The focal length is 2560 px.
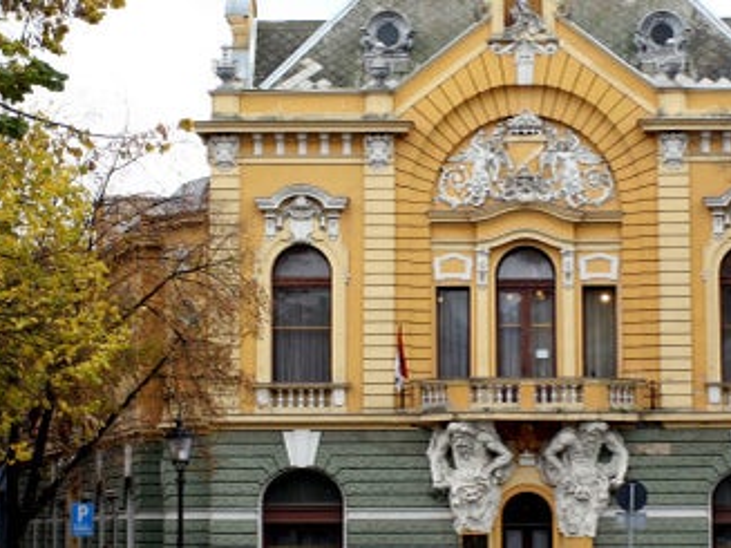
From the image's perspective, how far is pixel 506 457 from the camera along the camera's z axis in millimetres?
48552

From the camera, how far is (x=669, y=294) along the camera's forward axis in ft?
162

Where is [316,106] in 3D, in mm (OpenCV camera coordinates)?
(-952, -3250, 49777)

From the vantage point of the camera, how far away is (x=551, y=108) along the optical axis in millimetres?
49816

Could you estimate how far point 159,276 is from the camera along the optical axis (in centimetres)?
4541

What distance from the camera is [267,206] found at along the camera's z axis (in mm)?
49546

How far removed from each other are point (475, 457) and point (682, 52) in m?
8.94

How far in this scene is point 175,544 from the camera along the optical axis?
5058 centimetres

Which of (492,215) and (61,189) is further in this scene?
(492,215)

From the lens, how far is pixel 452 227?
164 feet

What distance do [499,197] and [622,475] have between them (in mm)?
5886

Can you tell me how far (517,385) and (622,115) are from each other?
571 cm

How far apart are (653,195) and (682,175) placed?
0.68 meters

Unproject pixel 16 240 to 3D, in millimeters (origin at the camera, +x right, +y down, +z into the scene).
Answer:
(-4106, -395, 30465)

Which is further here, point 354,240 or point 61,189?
point 354,240

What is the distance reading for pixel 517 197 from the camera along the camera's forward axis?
163ft

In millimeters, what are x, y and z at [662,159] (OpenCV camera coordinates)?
(5723, -2198, 49140)

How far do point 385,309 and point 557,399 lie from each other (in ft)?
12.8

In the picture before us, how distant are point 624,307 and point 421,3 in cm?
781

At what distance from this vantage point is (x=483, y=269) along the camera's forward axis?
163 feet

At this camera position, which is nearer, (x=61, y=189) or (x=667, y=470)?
(x=61, y=189)
